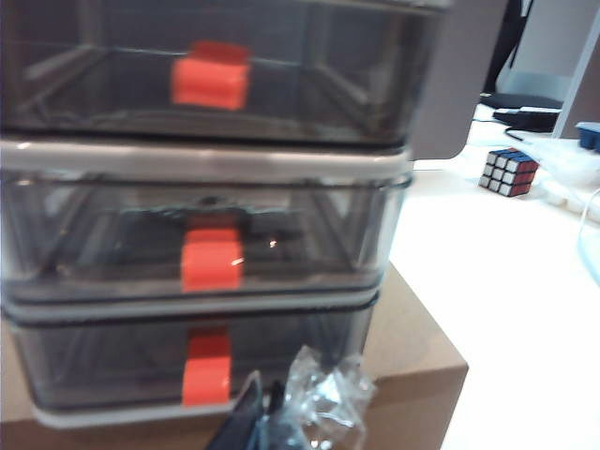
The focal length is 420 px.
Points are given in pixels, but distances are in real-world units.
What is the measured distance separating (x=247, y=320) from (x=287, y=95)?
8.2cm

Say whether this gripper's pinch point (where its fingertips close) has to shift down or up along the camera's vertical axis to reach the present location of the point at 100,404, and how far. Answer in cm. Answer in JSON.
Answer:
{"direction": "down", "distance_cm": 2.7}

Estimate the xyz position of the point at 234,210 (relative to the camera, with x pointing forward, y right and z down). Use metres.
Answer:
(0.140, -0.024, -0.005)

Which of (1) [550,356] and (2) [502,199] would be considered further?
(2) [502,199]

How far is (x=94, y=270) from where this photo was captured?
0.452ft

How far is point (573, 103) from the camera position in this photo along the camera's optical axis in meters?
0.777

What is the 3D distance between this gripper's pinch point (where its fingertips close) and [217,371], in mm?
66

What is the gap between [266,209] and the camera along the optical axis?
14.3 cm

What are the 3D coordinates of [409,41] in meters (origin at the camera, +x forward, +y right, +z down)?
(0.129, 0.031, -0.056)

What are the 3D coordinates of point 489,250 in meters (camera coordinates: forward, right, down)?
(0.534, 0.227, 0.031)

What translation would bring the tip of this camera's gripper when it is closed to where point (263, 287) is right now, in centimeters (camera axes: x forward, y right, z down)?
(6.0, -0.7, -1.6)

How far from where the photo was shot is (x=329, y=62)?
0.128 m

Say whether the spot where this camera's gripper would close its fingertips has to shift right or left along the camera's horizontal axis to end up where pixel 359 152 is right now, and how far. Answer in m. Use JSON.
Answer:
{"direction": "right", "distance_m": 0.026}

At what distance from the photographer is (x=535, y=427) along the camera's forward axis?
0.295m

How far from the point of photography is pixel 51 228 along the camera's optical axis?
129 millimetres

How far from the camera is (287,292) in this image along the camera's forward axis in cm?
15.8

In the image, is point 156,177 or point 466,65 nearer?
point 156,177

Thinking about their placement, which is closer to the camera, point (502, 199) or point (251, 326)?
point (251, 326)

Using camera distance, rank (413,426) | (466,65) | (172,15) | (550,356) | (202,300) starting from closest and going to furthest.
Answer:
(172,15) < (202,300) < (413,426) < (550,356) < (466,65)

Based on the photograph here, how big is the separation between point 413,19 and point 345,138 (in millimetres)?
39

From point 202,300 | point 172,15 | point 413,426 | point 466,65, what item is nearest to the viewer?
point 172,15

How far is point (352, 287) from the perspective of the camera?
0.163 m

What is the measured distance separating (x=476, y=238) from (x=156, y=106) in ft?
1.695

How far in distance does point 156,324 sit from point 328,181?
0.078 m

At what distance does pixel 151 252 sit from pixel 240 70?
0.216ft

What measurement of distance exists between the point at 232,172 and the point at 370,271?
66mm

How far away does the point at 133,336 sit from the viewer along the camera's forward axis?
0.150 m
